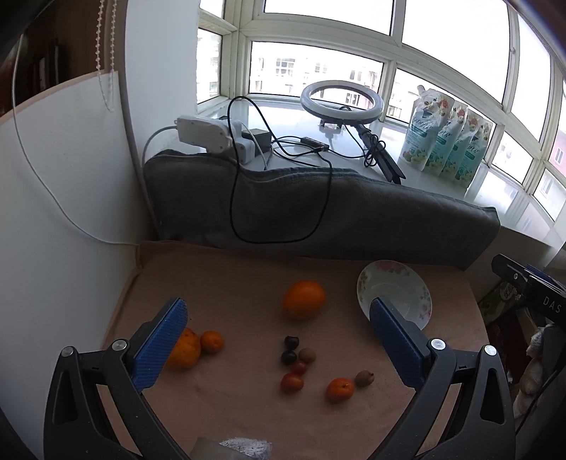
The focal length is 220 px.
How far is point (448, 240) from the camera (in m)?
0.39
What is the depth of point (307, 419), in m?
0.23
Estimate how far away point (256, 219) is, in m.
0.38
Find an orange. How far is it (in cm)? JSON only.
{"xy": [305, 297], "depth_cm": 34.0}
